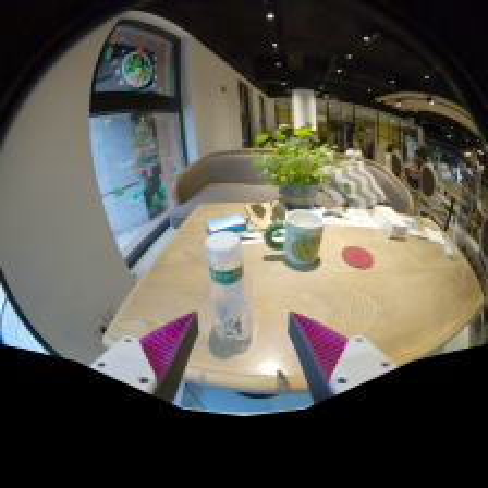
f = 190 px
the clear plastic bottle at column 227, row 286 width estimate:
5 centimeters
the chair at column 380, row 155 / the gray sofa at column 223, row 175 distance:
351 centimeters
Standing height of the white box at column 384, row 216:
5 centimeters
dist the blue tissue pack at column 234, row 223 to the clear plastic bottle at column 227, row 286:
33 centimeters
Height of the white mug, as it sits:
9 centimeters
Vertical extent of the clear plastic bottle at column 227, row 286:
16 centimeters
